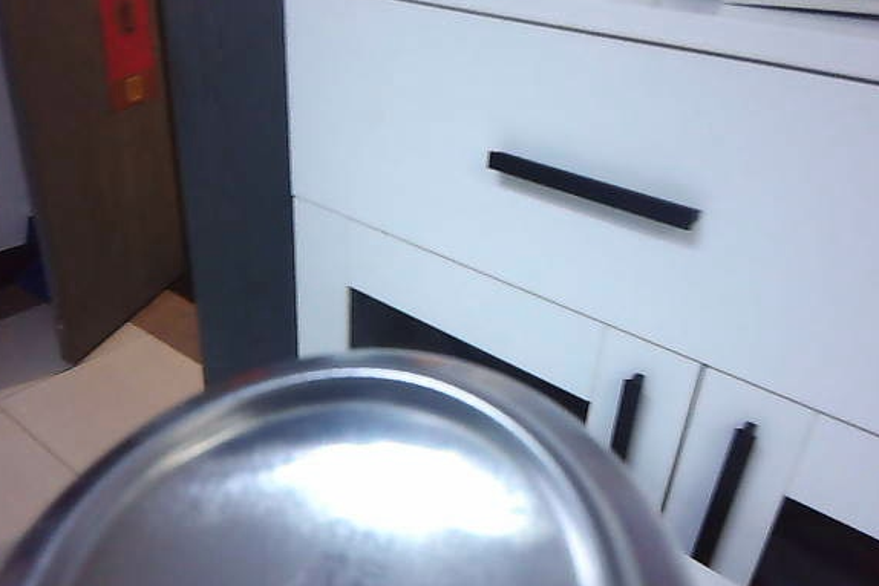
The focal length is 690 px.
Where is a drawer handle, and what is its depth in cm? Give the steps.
Pixel: (593, 188)
Edge pixels: (489, 159), (697, 222)
Span in the image = sqrt((697 - 489)^2 + (222 - 159)^2) = 217 px
True span ≈ 14.3 cm
Depth = focal length * true span / span in the image = 690 * 14.3 / 217 = 45.5 cm
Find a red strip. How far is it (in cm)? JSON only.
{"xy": [123, 2], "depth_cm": 171.7}
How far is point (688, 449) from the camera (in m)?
0.473
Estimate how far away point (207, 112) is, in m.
1.254
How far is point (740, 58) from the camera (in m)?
0.371
